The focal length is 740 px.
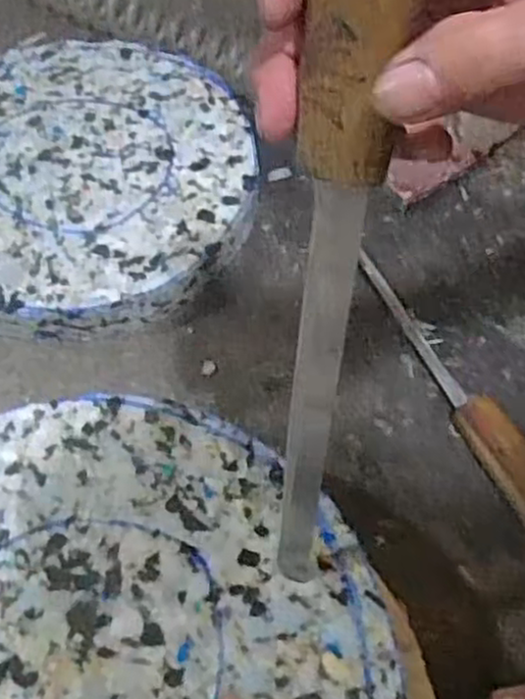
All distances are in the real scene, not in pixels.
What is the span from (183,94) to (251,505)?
16.18 inches

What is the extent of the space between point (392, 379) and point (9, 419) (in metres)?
0.281

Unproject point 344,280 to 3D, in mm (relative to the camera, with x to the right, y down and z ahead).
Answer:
(31, -26, 278)

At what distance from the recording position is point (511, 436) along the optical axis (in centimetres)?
53.7

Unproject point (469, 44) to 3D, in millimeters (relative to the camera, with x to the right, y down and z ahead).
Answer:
(55, -82, 199)

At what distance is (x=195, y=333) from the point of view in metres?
0.583

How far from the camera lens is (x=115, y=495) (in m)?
0.416

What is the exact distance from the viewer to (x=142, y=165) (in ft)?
2.042

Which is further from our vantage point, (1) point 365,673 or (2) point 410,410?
(2) point 410,410

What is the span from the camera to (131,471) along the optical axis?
42.2 cm

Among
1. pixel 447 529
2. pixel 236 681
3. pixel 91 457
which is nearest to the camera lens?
pixel 236 681

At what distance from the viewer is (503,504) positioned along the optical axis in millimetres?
518

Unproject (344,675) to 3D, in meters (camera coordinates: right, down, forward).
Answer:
(0.040, 0.159, 0.370)

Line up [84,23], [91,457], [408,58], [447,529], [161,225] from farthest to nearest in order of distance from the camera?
[84,23] → [161,225] → [447,529] → [91,457] → [408,58]

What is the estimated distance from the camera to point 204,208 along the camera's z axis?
60.0 centimetres

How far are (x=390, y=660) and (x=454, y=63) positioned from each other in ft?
0.948

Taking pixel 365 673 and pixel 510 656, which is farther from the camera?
pixel 510 656

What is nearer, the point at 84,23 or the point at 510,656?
the point at 510,656

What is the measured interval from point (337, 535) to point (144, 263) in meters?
0.268

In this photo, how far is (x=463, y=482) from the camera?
0.526m

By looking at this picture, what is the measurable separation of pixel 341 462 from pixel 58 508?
206 mm

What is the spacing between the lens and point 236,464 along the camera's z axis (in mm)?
426

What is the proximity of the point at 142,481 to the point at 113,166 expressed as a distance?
1.021 feet
